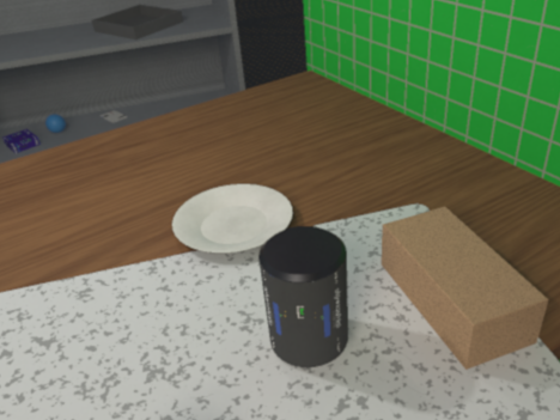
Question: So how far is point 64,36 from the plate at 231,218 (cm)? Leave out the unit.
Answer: 120.3

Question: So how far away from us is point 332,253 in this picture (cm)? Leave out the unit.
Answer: 45.5

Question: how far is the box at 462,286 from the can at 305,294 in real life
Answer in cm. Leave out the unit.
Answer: 14.8

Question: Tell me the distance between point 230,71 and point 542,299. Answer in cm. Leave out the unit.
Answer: 147.4

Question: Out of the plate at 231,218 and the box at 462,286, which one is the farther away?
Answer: plate

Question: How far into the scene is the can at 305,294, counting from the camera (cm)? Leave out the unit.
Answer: 44.2

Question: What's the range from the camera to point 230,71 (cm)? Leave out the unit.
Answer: 179.2

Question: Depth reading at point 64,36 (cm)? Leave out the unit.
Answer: 164.3

